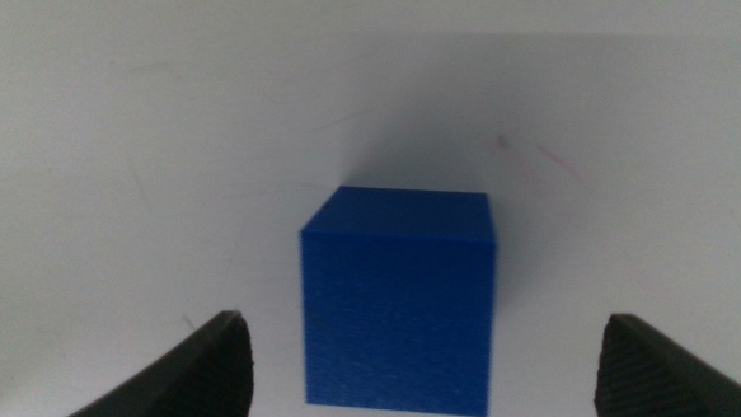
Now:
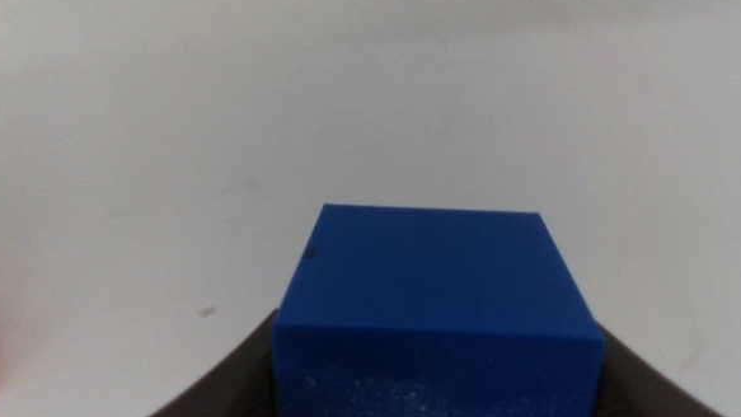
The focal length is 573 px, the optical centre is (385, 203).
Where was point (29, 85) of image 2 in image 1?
out of view
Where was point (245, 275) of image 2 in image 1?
hidden
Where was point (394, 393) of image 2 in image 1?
moved
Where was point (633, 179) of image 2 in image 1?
hidden
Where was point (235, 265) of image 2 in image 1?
hidden
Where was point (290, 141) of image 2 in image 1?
[232, 277]
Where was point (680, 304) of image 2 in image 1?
out of view
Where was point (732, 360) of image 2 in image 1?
out of view
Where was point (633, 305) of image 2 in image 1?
out of view
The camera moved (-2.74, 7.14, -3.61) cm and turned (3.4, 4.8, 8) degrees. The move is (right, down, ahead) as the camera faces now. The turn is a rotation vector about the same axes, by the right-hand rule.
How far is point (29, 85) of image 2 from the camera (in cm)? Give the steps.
Match in image 1: out of view, so can't triangulate
Depth ≈ 22.9 cm
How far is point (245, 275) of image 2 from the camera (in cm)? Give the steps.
Match in image 1: hidden, so can't triangulate
Depth ≈ 24.2 cm
